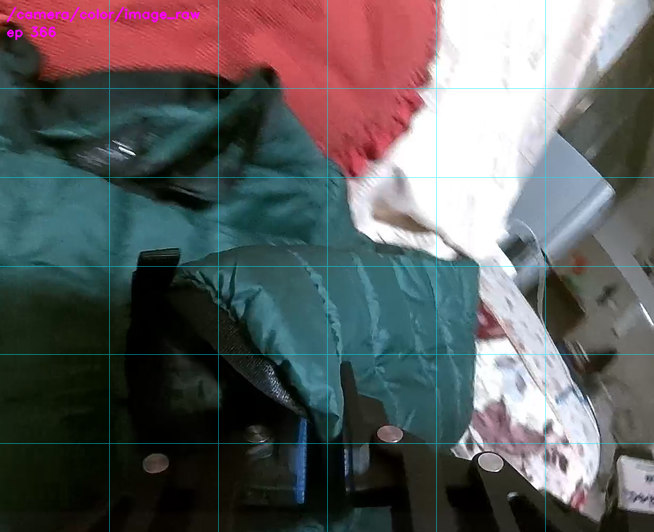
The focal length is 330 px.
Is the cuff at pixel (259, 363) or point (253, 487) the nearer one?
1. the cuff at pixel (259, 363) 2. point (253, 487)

2.

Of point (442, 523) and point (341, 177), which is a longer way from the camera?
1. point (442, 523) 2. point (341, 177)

2.

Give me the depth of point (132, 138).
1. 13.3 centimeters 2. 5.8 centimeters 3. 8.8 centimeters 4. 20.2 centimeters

1.

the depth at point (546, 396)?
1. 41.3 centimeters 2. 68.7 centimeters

1.

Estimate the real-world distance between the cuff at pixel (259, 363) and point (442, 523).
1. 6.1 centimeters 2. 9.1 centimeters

1.

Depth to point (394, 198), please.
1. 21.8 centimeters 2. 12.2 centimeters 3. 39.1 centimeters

3.

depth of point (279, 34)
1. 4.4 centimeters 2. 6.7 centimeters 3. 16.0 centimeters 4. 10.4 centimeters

3.

